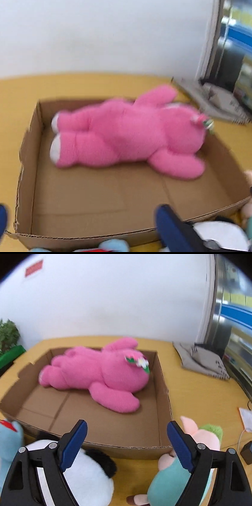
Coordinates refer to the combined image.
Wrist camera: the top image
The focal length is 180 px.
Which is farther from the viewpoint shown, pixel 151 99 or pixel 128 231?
pixel 151 99

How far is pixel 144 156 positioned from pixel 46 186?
0.21 m

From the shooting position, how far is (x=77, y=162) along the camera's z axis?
359 mm

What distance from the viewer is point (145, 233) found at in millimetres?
213

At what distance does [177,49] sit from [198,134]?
2.328 ft

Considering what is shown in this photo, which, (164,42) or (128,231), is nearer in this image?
(128,231)

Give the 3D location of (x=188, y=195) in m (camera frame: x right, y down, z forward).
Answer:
(0.142, 0.141, 0.363)

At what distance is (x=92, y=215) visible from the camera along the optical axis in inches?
11.12

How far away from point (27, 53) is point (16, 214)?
0.76m

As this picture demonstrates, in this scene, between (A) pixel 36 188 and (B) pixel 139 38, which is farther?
(B) pixel 139 38

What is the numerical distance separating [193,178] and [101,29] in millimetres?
716

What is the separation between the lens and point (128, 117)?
36.8 cm

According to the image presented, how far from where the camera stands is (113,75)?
0.89 m

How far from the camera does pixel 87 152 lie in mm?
351

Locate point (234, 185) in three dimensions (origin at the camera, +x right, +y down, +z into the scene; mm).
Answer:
(265, 123, 365)

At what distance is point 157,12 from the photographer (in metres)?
0.79

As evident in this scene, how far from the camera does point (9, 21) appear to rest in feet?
1.94
